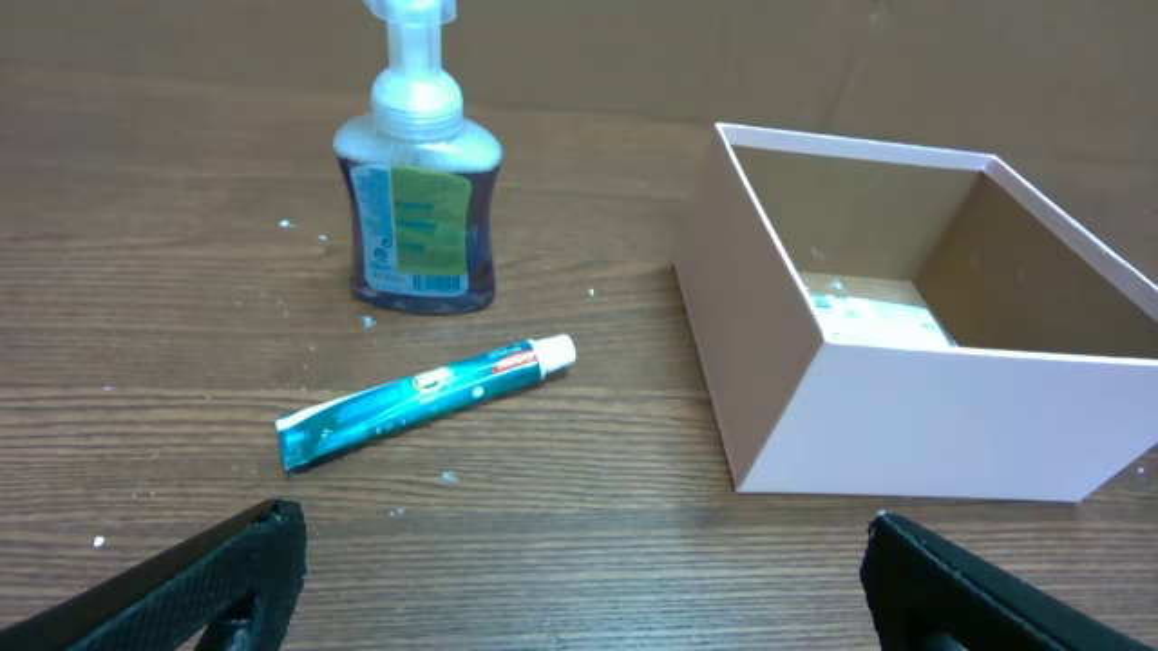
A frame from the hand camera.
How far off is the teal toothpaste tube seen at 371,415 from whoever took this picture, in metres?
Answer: Around 0.270 meters
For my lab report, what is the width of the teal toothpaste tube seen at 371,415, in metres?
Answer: Around 0.022 meters
